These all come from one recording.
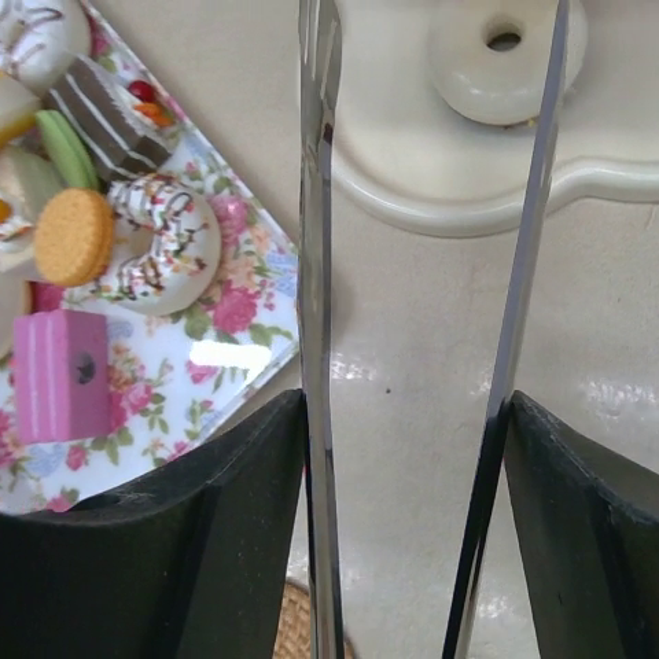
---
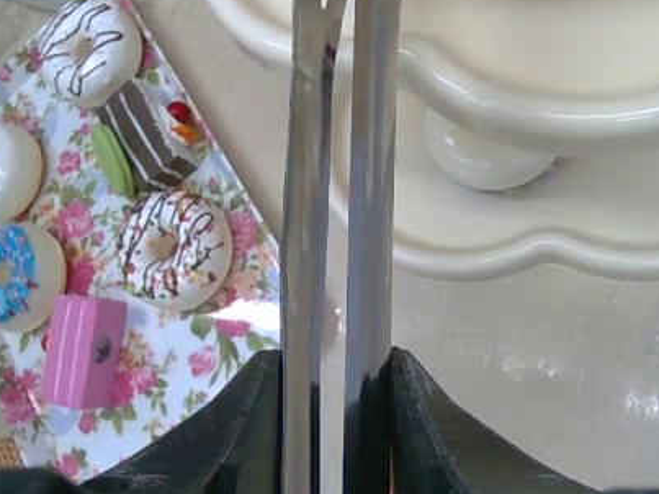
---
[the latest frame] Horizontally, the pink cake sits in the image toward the left.
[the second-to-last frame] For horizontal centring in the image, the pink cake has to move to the right.
